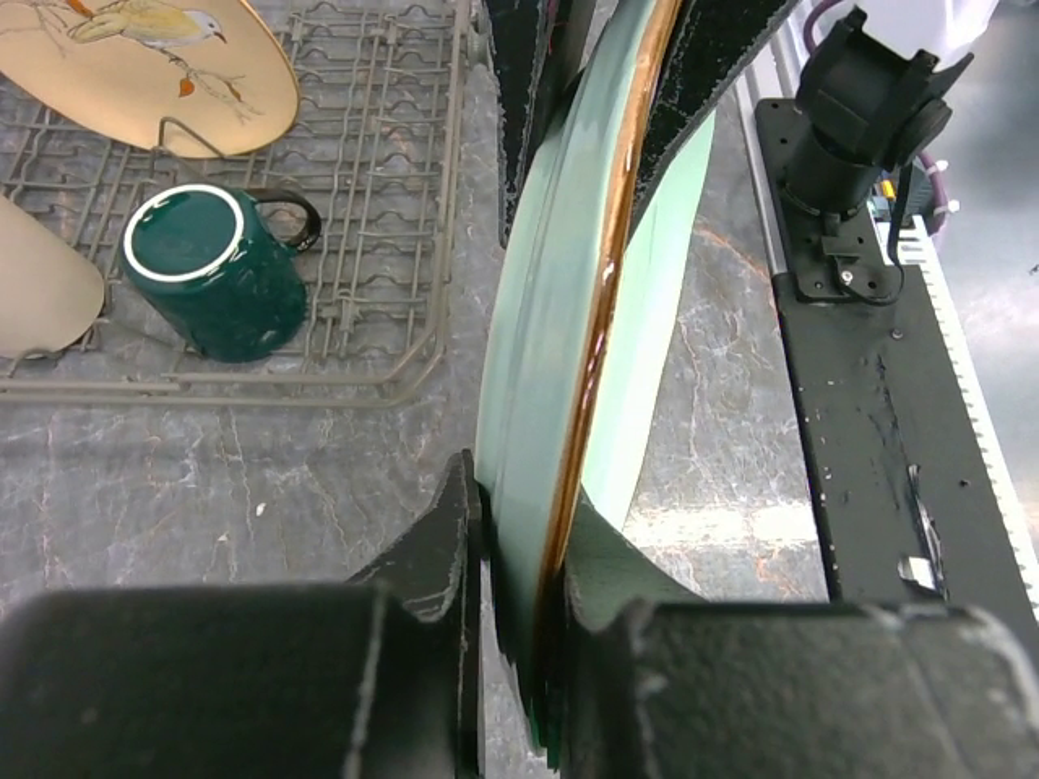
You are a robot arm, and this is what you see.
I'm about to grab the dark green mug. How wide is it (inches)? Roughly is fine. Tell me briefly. It measures about 4 inches.
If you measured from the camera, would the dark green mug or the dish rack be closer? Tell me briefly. The dark green mug, it seems.
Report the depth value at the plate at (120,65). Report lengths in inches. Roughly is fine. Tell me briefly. 17 inches or so.
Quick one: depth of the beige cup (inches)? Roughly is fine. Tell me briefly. Approximately 16 inches.
